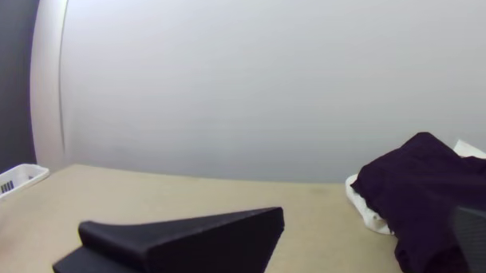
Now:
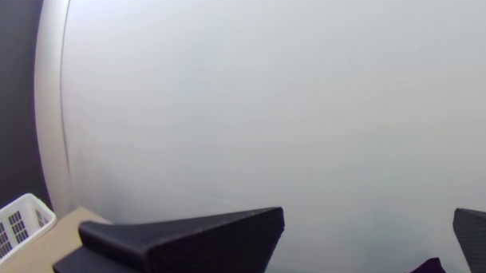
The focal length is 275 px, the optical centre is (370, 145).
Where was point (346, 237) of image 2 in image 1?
[337, 145]
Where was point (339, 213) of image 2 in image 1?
[328, 118]
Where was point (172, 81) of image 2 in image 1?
[176, 22]
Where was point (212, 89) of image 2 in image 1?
[213, 21]
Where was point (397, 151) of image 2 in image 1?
[377, 53]
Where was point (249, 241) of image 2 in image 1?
on the gripper
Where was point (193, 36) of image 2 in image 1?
out of view
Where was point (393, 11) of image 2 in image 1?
out of view
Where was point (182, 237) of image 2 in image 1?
on the gripper
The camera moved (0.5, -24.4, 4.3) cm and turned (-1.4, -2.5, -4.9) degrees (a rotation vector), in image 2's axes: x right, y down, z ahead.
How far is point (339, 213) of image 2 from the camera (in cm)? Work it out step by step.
Match in image 1: (328, 118)
Lens distortion: small
Without the rotation = (328, 118) rotated by (1.4, 2.5, 4.9) degrees = (343, 108)
Shift in y = 108 − 213 = -105 px
Pixels from centre = 108 − 145 = -37 px
Depth = (focal length × move down − pixels from centre × move ahead) ÷ shift = (275 × (-24.4) − (-37) × 4.3) ÷ (-105) = (-6710 − (-159.1)) ÷ (-105) = -6550.9 ÷ (-105) = 62.4 cm
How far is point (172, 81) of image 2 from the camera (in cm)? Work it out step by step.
Match in image 1: (176, 22)
Lens distortion: too large to triangulate
Depth ≈ 53.9 cm
